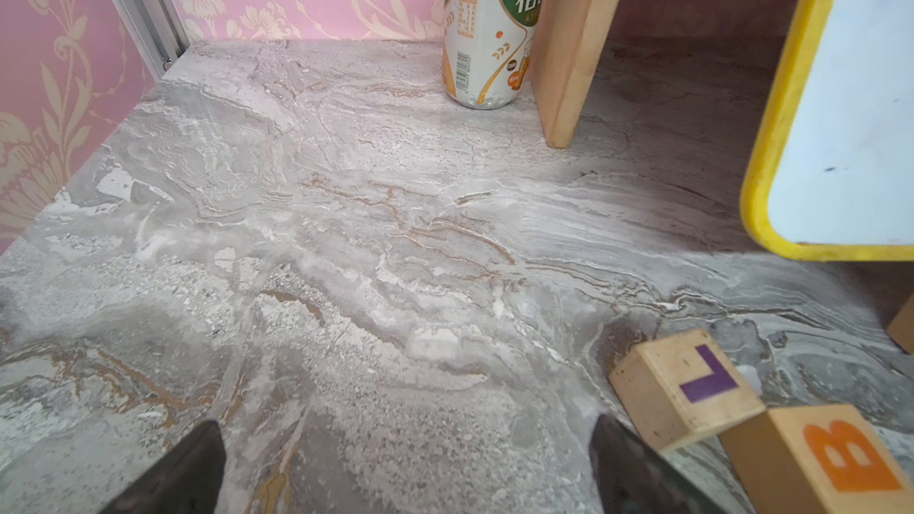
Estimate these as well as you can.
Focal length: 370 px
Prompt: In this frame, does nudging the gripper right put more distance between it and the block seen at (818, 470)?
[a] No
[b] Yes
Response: a

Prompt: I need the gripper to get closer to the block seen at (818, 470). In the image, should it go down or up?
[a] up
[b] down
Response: b

